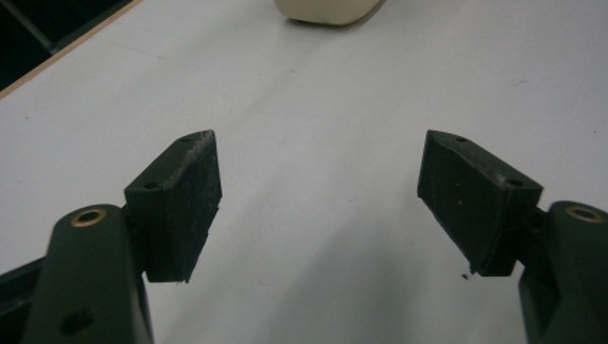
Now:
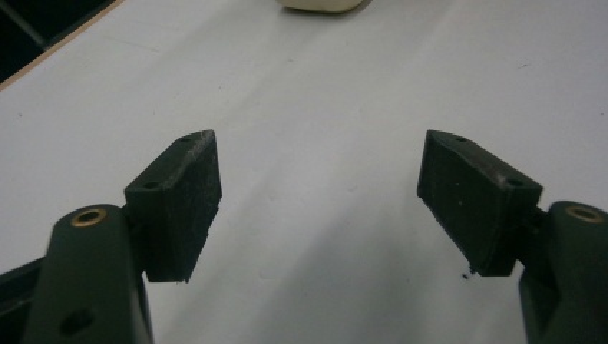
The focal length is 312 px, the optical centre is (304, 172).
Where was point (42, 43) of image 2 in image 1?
[49, 46]
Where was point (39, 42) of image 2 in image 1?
[46, 45]
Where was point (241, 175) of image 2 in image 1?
[243, 183]
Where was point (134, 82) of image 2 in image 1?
[139, 88]
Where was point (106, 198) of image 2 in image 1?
[107, 199]
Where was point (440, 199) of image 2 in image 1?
on the gripper
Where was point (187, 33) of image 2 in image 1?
[192, 41]
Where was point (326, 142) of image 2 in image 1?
[326, 153]
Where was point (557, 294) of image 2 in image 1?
on the gripper
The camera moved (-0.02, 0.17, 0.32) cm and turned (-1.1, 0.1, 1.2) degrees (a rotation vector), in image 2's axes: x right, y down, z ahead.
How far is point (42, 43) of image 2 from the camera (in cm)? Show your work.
In image 1: (49, 46)
Lens distortion: small
Without the rotation = (49, 46) rotated by (1.1, -0.1, -1.2) degrees = (43, 44)
Shift in x = 43 - 42 = 1 px, too small to triangulate
Estimated depth ~ 126.2 cm
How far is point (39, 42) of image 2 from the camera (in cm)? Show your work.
In image 1: (46, 45)
Lens distortion: small
Without the rotation = (46, 45) rotated by (1.1, -0.1, -1.2) degrees = (40, 43)
Shift in x = 40 - 39 = 1 px, too small to triangulate
Estimated depth ~ 124.9 cm
